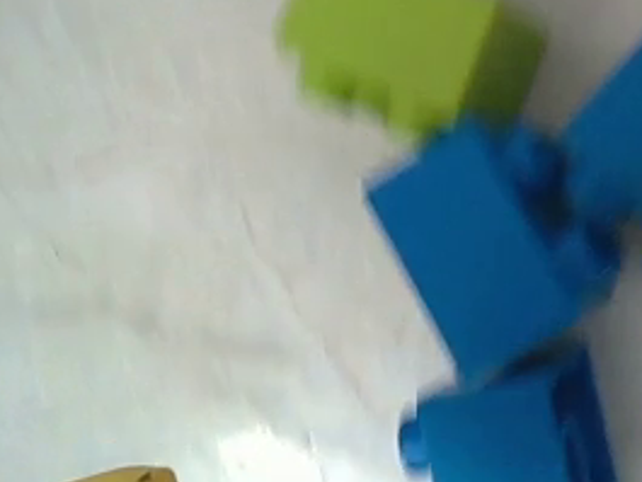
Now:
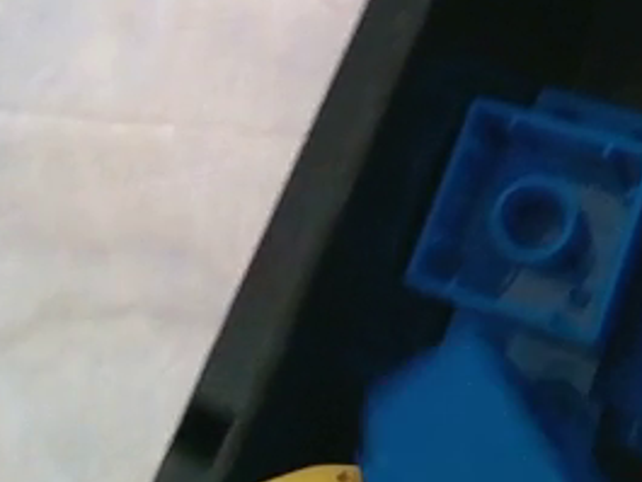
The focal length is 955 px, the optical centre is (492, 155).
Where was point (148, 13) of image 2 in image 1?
out of view
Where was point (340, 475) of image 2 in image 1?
on the gripper
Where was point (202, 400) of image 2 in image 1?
moved
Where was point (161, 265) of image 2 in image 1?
out of view
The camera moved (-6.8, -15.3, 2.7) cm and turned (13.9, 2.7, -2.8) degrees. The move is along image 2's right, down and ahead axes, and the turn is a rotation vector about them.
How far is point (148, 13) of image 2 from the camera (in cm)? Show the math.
Same point in image 1: out of view, so can't triangulate
Estimated depth ≈ 23.8 cm
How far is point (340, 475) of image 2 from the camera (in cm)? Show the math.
Same point in image 1: it moves with the camera, so can't triangulate
Estimated depth ≈ 8.6 cm
